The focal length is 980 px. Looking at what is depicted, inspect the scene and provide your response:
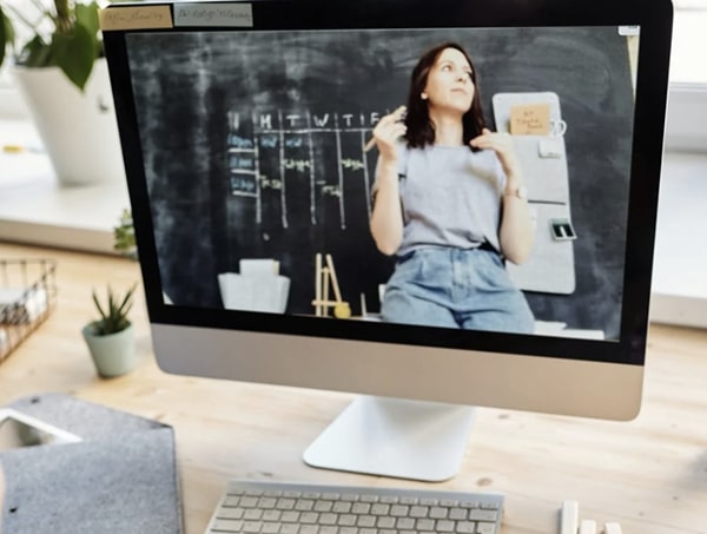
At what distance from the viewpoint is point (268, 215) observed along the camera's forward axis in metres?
0.99

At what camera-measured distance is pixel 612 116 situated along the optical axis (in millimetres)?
845

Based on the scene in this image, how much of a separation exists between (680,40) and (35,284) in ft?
3.30

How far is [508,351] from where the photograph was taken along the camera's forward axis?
3.08 feet

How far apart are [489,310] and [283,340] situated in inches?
8.9

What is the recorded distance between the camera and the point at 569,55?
2.77 feet

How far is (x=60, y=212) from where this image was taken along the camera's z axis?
1.67 metres

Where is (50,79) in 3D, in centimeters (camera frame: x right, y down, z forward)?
(-51, -31, 164)

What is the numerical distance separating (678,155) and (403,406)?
0.64 metres

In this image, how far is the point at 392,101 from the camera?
0.91 metres

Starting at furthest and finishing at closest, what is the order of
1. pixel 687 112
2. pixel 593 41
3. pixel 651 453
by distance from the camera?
pixel 687 112 → pixel 651 453 → pixel 593 41

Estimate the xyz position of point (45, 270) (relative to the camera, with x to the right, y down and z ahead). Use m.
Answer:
(-0.49, 0.01, 1.57)

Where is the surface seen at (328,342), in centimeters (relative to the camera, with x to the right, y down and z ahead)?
(-3, 8, 101)

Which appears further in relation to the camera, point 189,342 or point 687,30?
point 687,30

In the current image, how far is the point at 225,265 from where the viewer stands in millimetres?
1020

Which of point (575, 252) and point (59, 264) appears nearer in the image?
point (575, 252)

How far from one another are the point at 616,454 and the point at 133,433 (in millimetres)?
521

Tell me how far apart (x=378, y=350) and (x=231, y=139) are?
26 centimetres

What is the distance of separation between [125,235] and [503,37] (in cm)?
61

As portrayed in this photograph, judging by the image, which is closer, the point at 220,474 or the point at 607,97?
the point at 607,97

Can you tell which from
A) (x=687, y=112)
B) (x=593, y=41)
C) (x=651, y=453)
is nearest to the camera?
(x=593, y=41)

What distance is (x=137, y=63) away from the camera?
3.21ft

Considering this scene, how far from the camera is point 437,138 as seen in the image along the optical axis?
0.90m
